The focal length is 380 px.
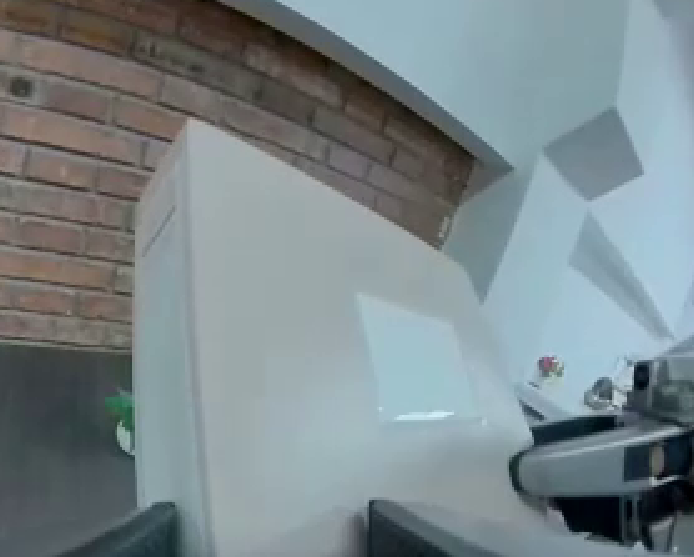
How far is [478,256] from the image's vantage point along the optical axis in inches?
40.90

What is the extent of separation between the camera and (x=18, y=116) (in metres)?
0.438

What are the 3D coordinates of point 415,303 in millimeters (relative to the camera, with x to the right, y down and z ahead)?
(27, 10, 152)

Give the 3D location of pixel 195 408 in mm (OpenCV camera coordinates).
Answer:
(-36, 31, 82)

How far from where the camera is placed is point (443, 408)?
0.460 ft

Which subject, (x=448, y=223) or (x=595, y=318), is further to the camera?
(x=595, y=318)

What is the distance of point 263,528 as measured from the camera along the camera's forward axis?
76 mm

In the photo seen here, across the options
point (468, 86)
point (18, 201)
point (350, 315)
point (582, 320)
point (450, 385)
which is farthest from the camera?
point (582, 320)

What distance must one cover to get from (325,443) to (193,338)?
1.86 inches

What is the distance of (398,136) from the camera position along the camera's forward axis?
90.8cm

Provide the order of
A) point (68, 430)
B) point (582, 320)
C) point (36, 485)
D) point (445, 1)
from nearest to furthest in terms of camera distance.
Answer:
point (36, 485)
point (68, 430)
point (445, 1)
point (582, 320)

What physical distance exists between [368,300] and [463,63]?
0.843 meters

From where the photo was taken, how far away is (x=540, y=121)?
95.1cm

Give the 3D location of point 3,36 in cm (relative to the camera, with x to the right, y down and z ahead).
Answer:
(-50.3, -40.3, 38.5)

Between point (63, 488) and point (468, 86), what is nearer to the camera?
point (63, 488)

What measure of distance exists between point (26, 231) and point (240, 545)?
2.227ft

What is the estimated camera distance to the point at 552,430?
0.857ft

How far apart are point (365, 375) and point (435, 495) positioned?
5.1 centimetres

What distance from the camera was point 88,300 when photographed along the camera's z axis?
0.589m

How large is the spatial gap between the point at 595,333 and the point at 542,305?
1374 millimetres

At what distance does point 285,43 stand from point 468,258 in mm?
711

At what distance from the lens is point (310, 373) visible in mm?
106

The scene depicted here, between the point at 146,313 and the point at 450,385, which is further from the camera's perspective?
the point at 450,385
